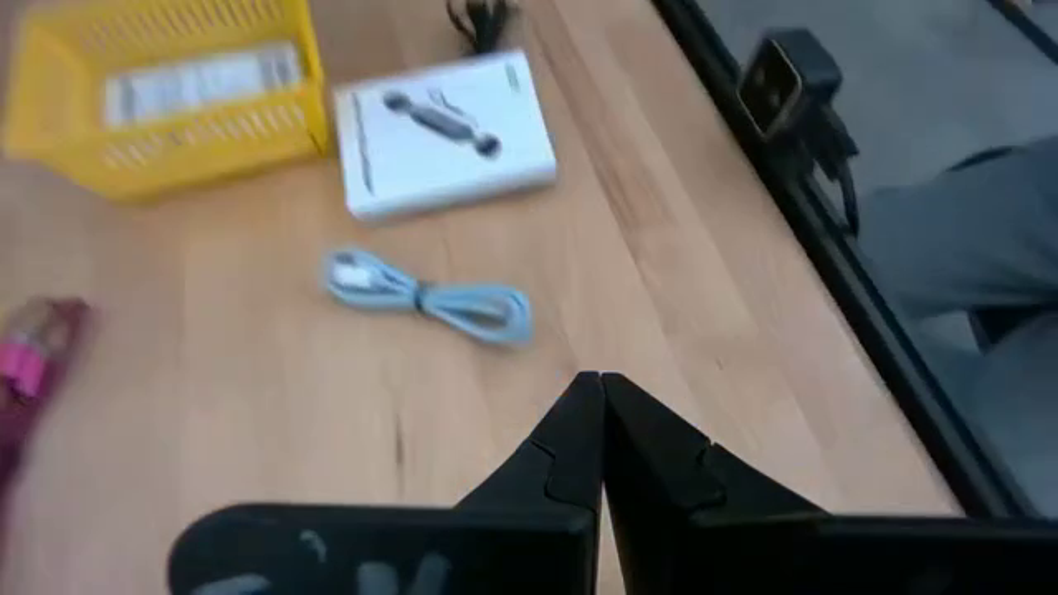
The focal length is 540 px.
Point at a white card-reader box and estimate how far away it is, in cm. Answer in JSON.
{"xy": [442, 131], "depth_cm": 30.4}
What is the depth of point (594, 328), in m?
0.27
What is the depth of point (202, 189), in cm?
31.2
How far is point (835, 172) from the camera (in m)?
0.29
